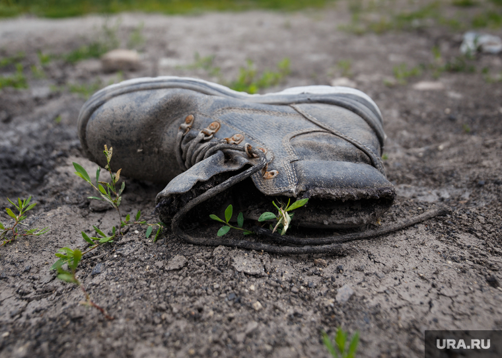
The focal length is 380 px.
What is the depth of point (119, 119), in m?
0.361
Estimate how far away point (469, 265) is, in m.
0.303
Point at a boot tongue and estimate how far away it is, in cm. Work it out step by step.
Location: (201, 174)
Endpoints: (157, 194), (241, 156)
Size in the image = sqrt((241 - 157)^2 + (194 - 156)^2) = 92 px
True size: about 7.6 cm
Distance = focal length * true size / size in the image = 380 * 7.6 / 92 = 31.4 cm
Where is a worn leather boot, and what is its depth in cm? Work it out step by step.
Location: (245, 148)
Endpoints: (78, 122), (382, 170)
Size in the image = sqrt((382 - 78)^2 + (170 - 122)^2) = 308 px
True size: about 29.0 cm
Distance = focal length * true size / size in the image = 380 * 29.0 / 308 = 35.8 cm
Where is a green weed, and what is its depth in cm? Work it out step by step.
Location: (100, 237)
Endpoints: (84, 303), (111, 148)
Size in the image = sqrt((111 - 84)^2 + (303 - 148)^2) = 157 px
True size: about 13.5 cm
Distance = focal length * true size / size in the image = 380 * 13.5 / 157 = 32.7 cm
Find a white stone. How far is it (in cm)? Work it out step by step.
Location: (120, 60)
Endpoints: (101, 61), (139, 59)
Size in the image = sqrt((139 - 101)^2 + (61 - 59)^2) = 38 px
True size: about 6.8 cm
Distance = focal length * true size / size in the image = 380 * 6.8 / 38 = 68.0 cm
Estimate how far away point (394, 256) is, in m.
0.317
